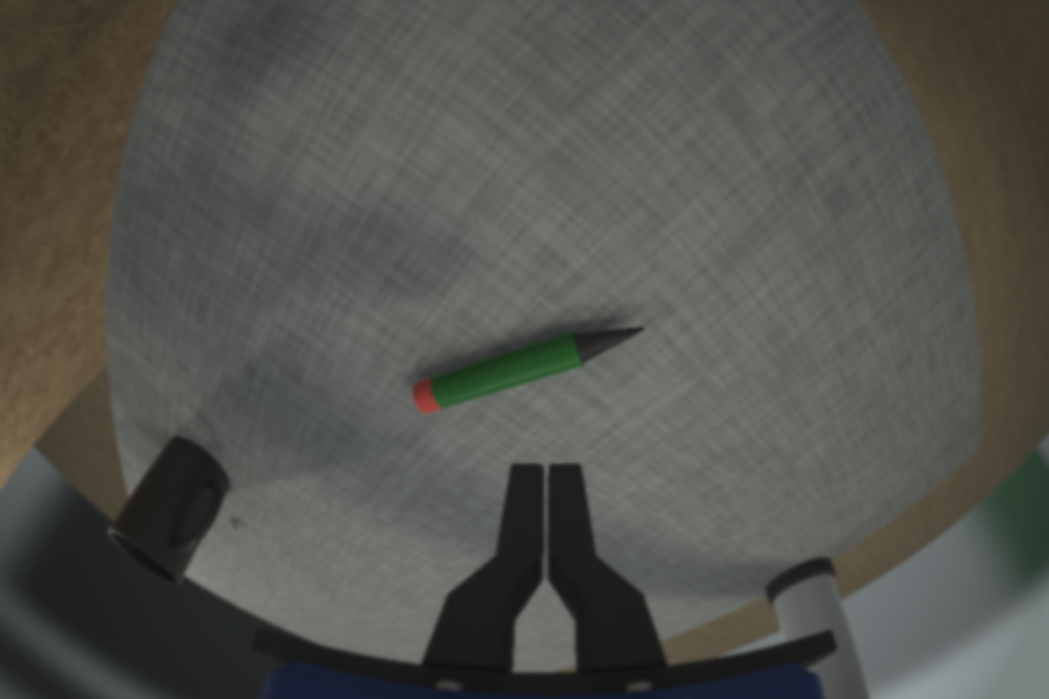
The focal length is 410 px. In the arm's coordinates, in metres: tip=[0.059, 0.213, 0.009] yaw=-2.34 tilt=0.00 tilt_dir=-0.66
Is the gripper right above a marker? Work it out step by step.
Marker: pixel (516, 368)
Where the gripper would land: (545, 319)
Offset right in the picture ≈ -0.014 m
Offset up in the picture ≈ -0.017 m
Picture right, in the arm's axes = (cos(yaw), sin(yaw)) = (cos(-2.34), sin(-2.34)) = (-0.696, -0.718)
Picture up, in the arm's axes = (-sin(yaw), cos(yaw)) = (0.718, -0.696)
Move = offset right × picture right + offset up × picture up = -0.014 × (-0.696, -0.718) + (-0.017) × (0.718, -0.696) = (-0.002, 0.022) m
Target = tip + move = (0.059, 0.213) + (-0.002, 0.022) = (0.057, 0.235) m
Distance to move = √((-0.002)² + 0.022²) = 0.022 m
Lined up (within 0.02 m)? 0.022 ≥ 0.02, so no
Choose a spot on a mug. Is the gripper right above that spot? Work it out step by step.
Mug: pixel (172, 510)
Where the gripper would land: (545, 319)
Offset right in the picture ≈ -0.285 m
Offset up in the picture ≈ -0.109 m
Picture right, in the arm's axes = (cos(yaw), sin(yaw)) = (cos(-2.34), sin(-2.34)) = (-0.696, -0.718)
Picture up, in the arm's axes = (-sin(yaw), cos(yaw)) = (0.718, -0.696)
Move = offset right × picture right + offset up × picture up = -0.285 × (-0.696, -0.718) + (-0.109) × (0.718, -0.696) = (0.120, 0.280) m
Target = tip + move = (0.059, 0.213) + (0.120, 0.280) = (0.179, 0.493) m
Distance to move = √(0.120² + 0.280²) = 0.305 m
Lined up (within 0.02 m)? 0.305 ≥ 0.02, so no
